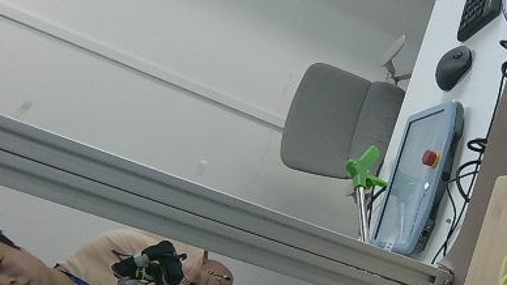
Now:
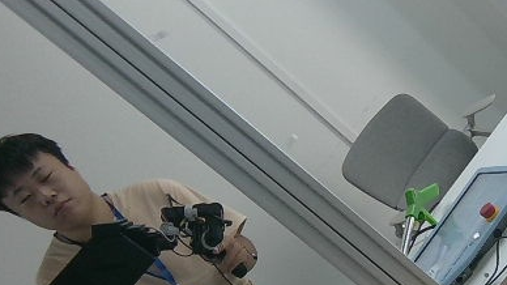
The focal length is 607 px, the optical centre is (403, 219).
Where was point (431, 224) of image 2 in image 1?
[382, 186]
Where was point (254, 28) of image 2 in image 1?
[143, 49]
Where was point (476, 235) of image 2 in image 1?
[426, 185]
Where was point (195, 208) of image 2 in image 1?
[144, 254]
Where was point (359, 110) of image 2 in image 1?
[279, 94]
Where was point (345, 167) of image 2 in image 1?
[284, 155]
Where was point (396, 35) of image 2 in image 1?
[288, 8]
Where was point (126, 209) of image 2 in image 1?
[84, 274]
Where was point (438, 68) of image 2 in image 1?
[341, 26]
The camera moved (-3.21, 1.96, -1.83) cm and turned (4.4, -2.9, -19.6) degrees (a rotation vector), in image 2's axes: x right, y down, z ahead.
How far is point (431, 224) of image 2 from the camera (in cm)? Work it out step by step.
In image 1: (382, 186)
Lens distortion: small
Corrected for the turn = (382, 186) rotated by (-4.4, 2.9, 19.6) degrees = (417, 232)
Parallax in x = 417 - 431 = -14 px
Pixels from centre = 417 - 403 = 14 px
Depth = (focal length · move right - pixels from centre · move ahead) / parallax = (607 · (-3.21) - 14 · (-1.83)) / (-14) = (-1948.47 - (-25.62)) / (-14) = -1922.85 / (-14) = 137.3 cm
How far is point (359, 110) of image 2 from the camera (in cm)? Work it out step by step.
In image 1: (279, 94)
Lens distortion: small
Corrected for the turn = (279, 94) rotated by (-4.4, 2.9, 19.6) degrees = (352, 114)
Parallax in x = 352 - 359 = -7 px, too small to triangulate
Depth by eye ≈ 271.4 cm
